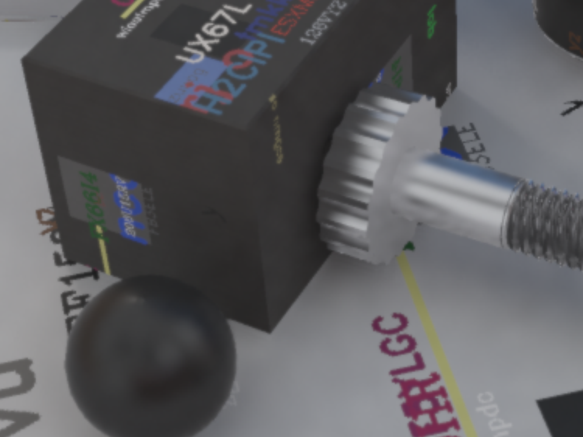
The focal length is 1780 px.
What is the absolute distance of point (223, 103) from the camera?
1.428 feet

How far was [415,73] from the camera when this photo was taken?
0.51 m

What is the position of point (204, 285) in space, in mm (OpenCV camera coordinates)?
(-23, 18, 478)

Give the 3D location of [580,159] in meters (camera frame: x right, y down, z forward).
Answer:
(0.084, -0.017, 0.520)

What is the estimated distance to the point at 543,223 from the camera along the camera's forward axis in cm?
46.1

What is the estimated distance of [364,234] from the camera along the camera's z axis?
18.41 inches

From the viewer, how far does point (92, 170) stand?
0.47 metres

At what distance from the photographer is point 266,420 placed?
0.46 m

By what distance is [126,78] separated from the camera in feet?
1.46

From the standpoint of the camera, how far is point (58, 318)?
0.49 meters

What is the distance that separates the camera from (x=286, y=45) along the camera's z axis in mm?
450
